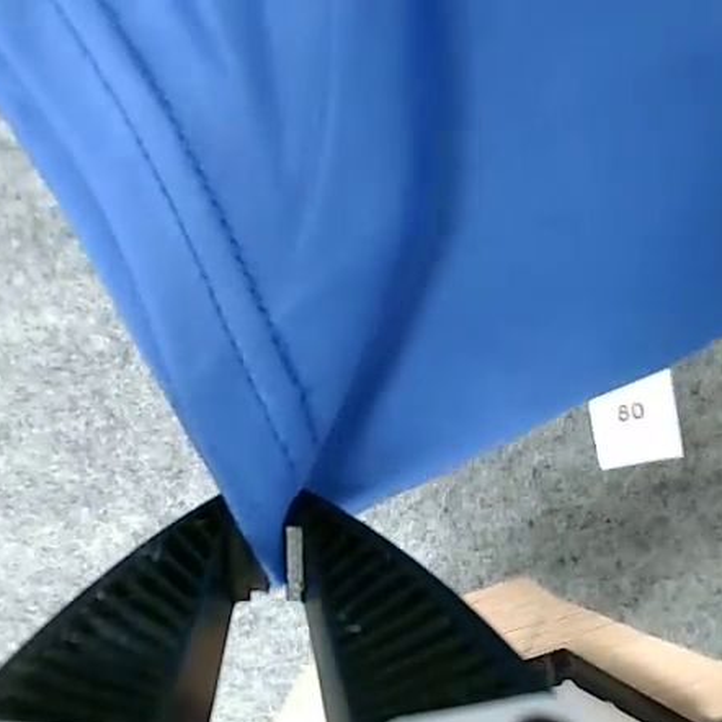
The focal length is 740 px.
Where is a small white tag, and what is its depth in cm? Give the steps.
Position in the image: (632, 417)
Opposite edges: (591, 428), (676, 413)
Apparent size = √((676 - 591)² + (428 - 413)²) = 86 px
Real size ≈ 1.9 cm
Depth = focal length × real size / apparent size = 740 × 1.9 / 86 = 16.3 cm
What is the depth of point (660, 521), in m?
0.19
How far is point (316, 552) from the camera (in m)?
0.12
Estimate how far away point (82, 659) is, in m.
0.09
